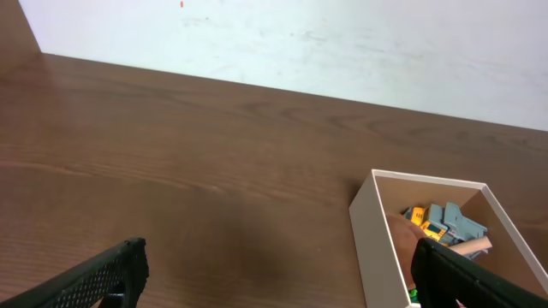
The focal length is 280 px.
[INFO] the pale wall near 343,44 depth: 62.5 centimetres
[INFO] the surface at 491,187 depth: 56.5 centimetres
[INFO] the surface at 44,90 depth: 57.6 centimetres
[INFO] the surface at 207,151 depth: 52.1 centimetres
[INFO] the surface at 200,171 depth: 48.3 centimetres
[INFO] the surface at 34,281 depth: 32.7 centimetres
